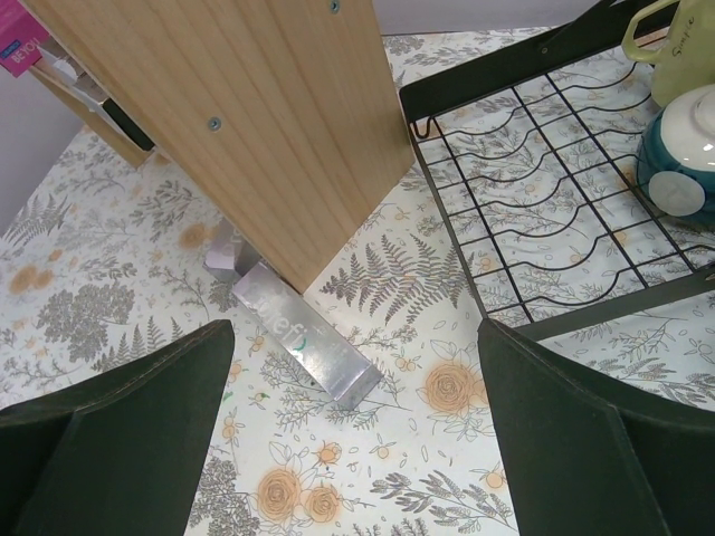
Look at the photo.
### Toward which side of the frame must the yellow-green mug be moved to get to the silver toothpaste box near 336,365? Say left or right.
left

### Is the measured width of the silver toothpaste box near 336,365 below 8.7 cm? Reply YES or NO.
YES

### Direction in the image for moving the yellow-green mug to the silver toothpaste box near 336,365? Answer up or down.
down

